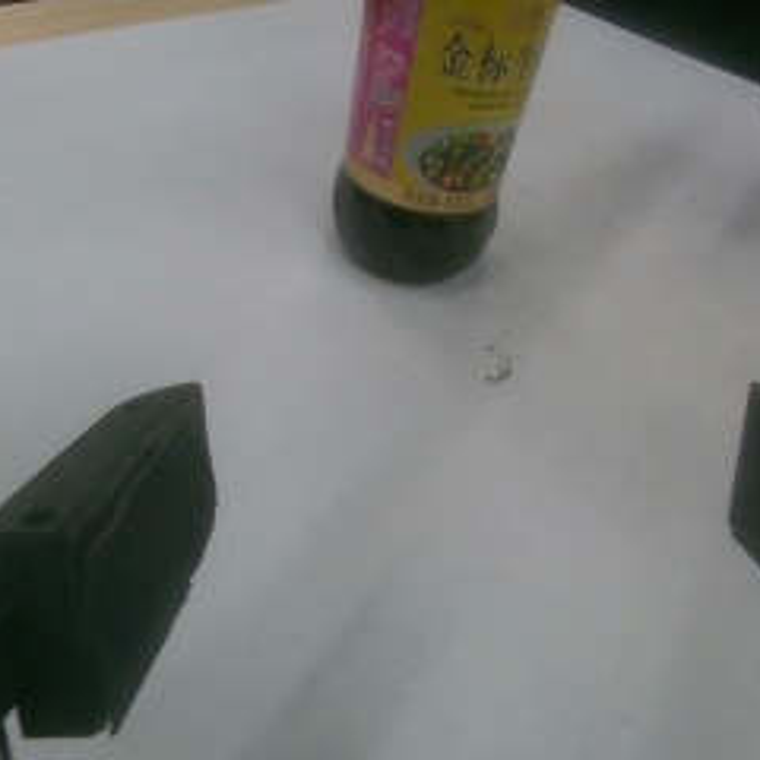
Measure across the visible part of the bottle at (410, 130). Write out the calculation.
True size ≈ 5.7 cm
Edge pixels: (348, 120), (511, 147)
Apparent size = √((511 - 348)² + (147 - 120)²) = 165 px
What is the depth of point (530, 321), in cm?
27.0
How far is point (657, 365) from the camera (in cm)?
26.6
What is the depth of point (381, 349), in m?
0.243
